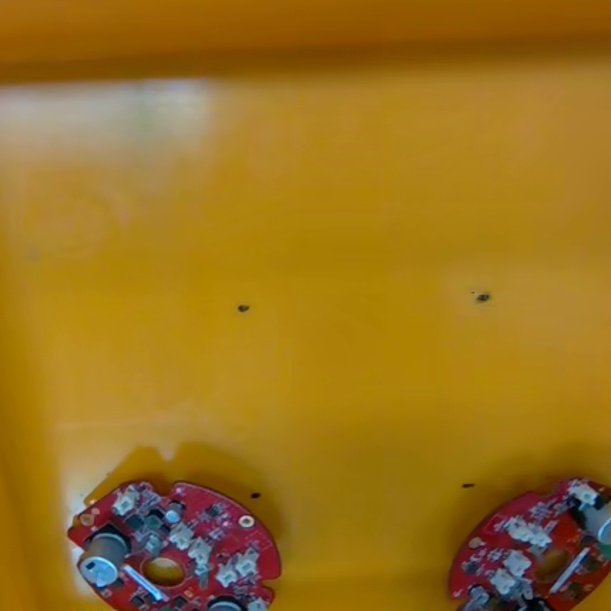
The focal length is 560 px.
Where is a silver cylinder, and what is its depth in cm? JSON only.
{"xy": [104, 557], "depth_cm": 23.0}
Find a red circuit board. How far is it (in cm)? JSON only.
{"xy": [227, 531], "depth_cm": 23.8}
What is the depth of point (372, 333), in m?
0.223
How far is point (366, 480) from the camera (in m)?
0.247
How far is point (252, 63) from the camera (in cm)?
18.5
